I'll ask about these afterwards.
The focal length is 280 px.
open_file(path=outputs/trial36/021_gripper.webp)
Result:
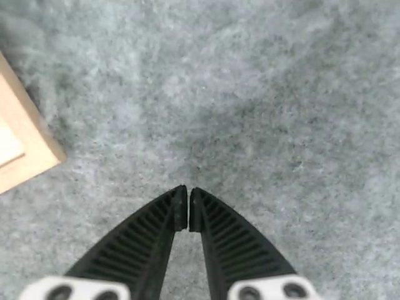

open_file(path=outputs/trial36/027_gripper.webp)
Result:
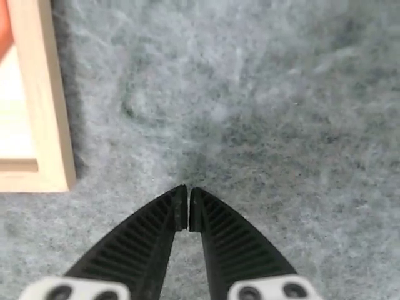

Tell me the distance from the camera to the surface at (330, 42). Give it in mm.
roughly 107 millimeters

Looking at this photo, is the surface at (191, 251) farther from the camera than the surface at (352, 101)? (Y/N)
Y

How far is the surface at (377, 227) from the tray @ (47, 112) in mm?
roughly 152 millimeters

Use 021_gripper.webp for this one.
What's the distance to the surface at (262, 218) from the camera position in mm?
roughly 140 millimeters

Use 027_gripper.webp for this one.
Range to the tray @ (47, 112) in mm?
roughly 106 millimeters

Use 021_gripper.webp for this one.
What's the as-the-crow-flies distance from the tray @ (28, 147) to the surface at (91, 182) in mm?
roughly 30 millimeters

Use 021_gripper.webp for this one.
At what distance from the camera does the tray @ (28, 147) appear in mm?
roughly 120 millimeters

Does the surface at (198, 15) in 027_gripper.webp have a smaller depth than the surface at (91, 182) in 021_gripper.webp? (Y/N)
Y

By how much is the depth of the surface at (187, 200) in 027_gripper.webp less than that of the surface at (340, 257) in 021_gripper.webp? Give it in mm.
24 millimeters

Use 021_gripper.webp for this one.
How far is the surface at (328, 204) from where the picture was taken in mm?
roughly 139 millimeters

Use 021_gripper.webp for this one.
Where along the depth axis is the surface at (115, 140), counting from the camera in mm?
roughly 130 millimeters

